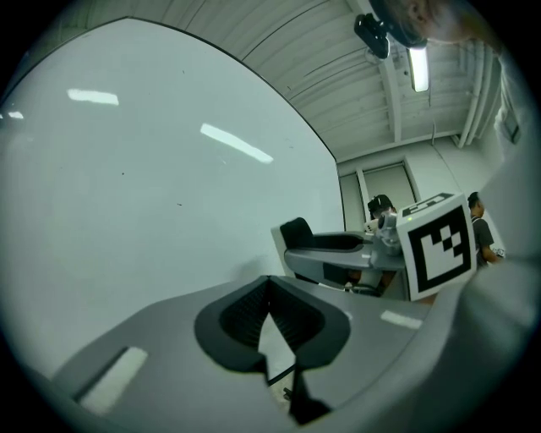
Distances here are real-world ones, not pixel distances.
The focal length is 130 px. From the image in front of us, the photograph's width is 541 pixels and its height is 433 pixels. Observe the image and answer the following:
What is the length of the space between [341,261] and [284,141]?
1.050 ft

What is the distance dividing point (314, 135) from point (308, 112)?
1.327 meters

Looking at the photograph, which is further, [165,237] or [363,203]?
[363,203]

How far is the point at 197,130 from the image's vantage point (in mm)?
156

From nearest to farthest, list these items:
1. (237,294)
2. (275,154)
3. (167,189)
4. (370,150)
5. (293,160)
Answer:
(237,294), (167,189), (275,154), (293,160), (370,150)

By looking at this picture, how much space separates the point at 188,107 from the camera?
0.477 ft

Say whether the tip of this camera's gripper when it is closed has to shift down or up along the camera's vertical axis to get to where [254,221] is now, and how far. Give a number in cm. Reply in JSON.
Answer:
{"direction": "up", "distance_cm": 4.4}

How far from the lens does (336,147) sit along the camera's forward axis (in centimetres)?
181.3

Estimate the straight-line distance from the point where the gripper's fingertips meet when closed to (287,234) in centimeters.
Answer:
6.0

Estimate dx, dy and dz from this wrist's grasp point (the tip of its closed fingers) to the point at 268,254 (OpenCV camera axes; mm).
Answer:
(-12, 13, 105)

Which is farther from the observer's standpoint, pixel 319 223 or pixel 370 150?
pixel 370 150

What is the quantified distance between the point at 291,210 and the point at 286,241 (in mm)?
132

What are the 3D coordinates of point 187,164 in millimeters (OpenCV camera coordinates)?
(-109, -67, 143)

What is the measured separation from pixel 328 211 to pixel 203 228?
16.02 inches

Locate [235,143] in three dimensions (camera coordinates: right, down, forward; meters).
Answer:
(-0.062, -0.127, 0.202)

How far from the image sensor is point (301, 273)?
0.136 m

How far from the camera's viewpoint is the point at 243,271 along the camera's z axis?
177mm

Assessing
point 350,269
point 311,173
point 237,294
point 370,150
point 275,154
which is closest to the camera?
point 237,294

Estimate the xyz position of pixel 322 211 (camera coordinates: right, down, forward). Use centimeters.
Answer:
(16.8, -1.5, 39.7)

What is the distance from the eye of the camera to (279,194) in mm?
260

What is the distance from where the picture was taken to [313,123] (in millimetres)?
1478

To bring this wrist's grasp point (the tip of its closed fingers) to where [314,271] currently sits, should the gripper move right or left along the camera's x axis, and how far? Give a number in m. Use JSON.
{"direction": "right", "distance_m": 0.038}

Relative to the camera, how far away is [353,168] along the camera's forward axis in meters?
1.791

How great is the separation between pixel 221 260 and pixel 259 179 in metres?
0.151

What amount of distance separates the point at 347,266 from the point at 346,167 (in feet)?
7.534

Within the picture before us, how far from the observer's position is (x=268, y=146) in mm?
263

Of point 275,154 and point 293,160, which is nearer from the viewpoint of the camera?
point 275,154
